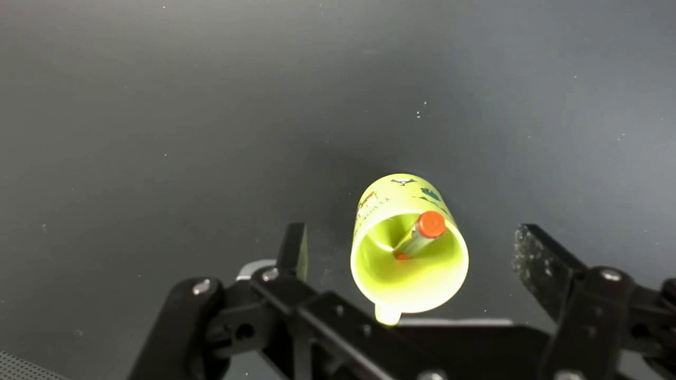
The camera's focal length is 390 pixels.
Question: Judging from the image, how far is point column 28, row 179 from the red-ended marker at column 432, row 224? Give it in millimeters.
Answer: 414 millimeters.

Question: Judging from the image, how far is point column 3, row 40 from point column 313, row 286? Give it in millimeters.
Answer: 376 millimeters.

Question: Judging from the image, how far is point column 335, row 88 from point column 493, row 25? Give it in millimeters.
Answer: 141 millimeters.

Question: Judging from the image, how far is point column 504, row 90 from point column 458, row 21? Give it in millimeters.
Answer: 71 millimeters.

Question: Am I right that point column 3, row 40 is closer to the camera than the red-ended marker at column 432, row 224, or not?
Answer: Nope.

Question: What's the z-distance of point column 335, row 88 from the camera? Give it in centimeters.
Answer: 34.8 centimeters.

